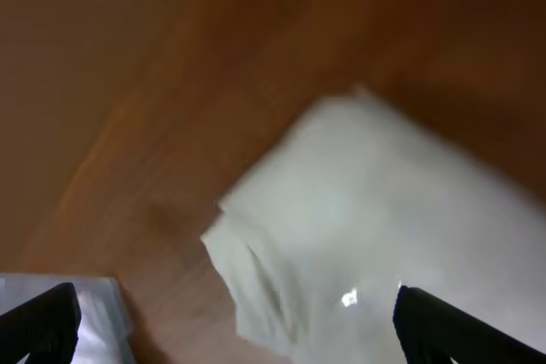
How long is a straight line from the fingertips to the white garment located at x=455, y=236? In centimetres, please. 14.7
